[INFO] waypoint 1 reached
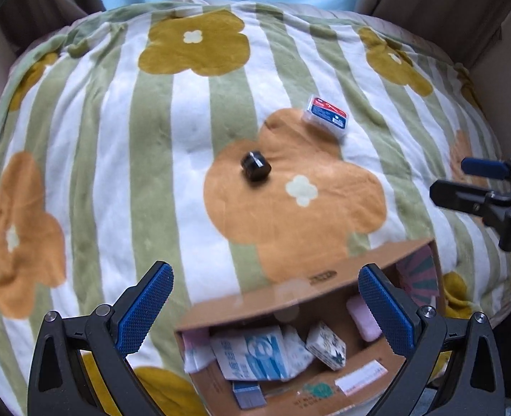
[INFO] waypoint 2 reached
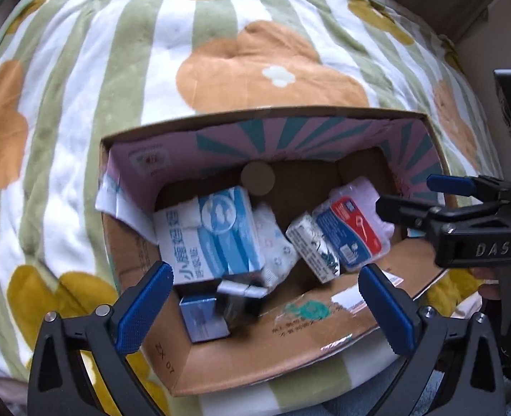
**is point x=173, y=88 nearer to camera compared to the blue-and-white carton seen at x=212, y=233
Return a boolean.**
False

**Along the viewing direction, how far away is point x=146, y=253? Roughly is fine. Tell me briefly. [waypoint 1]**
Approximately 11 in.

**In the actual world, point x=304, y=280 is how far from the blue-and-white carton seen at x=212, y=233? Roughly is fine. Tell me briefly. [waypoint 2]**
Roughly 4 in.

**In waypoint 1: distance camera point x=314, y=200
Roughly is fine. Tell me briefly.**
12 in.

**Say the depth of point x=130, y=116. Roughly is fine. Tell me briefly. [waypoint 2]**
It's roughly 8 in from the lens.

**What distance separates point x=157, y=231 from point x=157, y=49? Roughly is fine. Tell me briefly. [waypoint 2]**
It comes to 10 in.

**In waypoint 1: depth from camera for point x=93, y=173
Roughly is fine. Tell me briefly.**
Close to 10 in.

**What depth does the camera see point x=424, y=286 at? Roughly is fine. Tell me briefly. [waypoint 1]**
Close to 9 in.

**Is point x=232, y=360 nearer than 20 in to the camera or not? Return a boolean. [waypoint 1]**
True

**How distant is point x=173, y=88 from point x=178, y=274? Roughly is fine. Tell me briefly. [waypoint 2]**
Estimated: 8 in.

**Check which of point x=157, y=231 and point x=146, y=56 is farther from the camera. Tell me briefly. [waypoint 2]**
My answer is point x=146, y=56.

